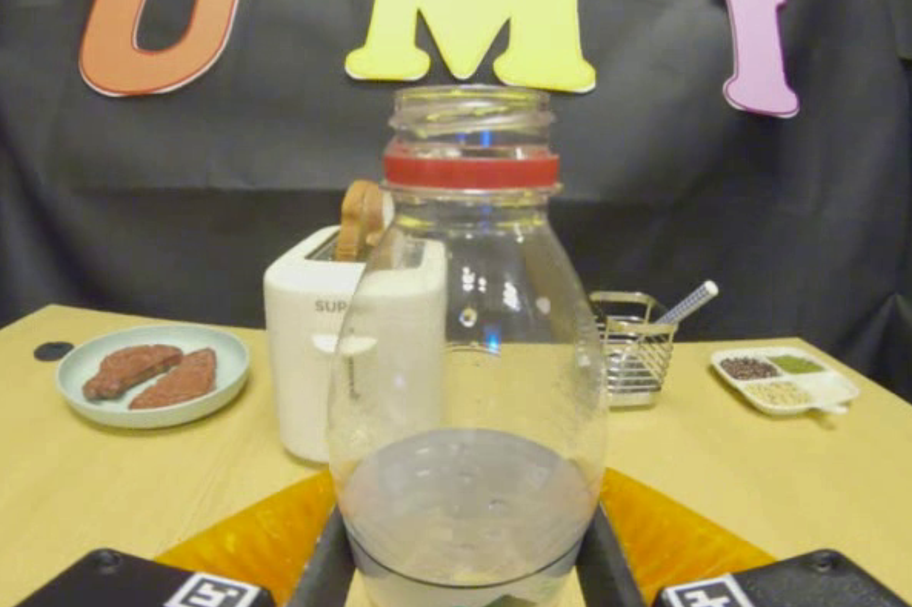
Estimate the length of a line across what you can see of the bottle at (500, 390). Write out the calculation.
Actual size ~ 5.5 cm
Endpoints: (331, 379), (606, 397)
Apparent size = sqrt((606 - 331)**2 + (397 - 379)**2) = 276 px
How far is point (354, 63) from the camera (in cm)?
60.7
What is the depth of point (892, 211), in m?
0.730
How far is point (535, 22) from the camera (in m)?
0.619
